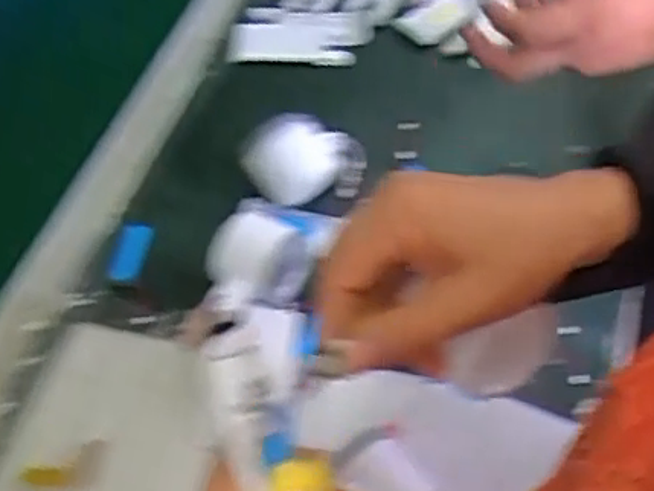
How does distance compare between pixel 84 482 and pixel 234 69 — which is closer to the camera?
pixel 84 482

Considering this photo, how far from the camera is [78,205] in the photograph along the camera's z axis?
0.754m

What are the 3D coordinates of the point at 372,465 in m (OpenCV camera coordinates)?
(0.027, 0.130, 0.497)

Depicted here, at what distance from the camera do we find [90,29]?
788mm

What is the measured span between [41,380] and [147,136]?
247 mm

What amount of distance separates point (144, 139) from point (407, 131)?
0.760 feet

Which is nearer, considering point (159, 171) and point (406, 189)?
point (406, 189)

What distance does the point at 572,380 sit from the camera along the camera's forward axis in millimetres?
590

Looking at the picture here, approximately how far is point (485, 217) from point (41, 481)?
35.1 centimetres

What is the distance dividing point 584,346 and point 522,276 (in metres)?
0.295

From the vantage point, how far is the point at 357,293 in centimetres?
35.1

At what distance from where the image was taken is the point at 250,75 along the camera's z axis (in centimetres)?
76.8

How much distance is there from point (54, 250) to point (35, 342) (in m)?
0.140

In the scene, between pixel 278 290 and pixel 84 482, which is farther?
pixel 278 290

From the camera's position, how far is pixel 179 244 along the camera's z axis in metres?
0.652

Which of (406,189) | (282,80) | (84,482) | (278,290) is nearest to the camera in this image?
(406,189)

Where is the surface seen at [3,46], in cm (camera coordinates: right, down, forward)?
(-28.8, -17.7, 75.7)

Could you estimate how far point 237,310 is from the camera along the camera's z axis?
602 mm

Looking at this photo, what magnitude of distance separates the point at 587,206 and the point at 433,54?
1.498ft

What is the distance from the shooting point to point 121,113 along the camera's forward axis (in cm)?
79.2

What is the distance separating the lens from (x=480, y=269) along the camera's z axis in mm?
338

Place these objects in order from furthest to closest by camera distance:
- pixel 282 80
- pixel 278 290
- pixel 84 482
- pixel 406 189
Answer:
pixel 282 80
pixel 278 290
pixel 84 482
pixel 406 189

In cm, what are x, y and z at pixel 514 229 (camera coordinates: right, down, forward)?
(7.5, -0.6, 33.9)
